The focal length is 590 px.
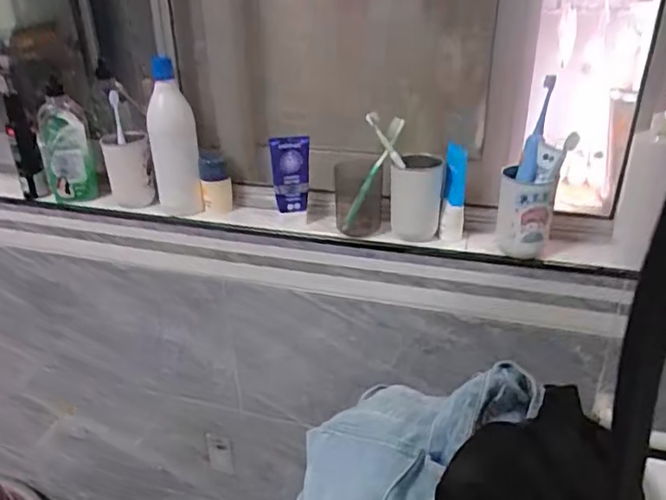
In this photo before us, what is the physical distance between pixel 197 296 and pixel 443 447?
0.60m

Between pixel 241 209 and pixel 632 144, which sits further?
pixel 241 209

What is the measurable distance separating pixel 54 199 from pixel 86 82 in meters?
0.23

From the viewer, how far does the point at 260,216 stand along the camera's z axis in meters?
1.01

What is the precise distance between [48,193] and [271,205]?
1.388ft

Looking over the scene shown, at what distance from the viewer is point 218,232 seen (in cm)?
102.6

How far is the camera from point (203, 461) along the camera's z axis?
1311 mm

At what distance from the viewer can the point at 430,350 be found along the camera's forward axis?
973 millimetres

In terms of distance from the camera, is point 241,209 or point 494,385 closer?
point 494,385

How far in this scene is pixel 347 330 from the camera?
3.353 feet

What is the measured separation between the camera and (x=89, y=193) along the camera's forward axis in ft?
3.54

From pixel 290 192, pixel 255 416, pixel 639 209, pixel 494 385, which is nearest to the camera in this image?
pixel 494 385

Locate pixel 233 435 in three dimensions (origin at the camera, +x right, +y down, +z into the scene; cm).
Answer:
(-20.8, 39.0, 123.5)

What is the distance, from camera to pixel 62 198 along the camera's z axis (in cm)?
108.4

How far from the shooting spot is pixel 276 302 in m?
1.04

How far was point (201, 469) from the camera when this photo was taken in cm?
132.6

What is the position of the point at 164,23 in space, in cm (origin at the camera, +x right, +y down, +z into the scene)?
(-25.8, -34.7, 90.2)

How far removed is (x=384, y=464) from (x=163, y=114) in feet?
2.09

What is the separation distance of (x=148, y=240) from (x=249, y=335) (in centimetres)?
25.5

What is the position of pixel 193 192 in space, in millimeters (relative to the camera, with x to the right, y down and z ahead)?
(-243, -100, 1024)

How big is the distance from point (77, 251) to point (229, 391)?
406 millimetres

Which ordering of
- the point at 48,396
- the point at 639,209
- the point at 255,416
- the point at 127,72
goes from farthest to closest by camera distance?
the point at 48,396
the point at 255,416
the point at 127,72
the point at 639,209

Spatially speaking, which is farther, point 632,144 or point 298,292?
point 298,292
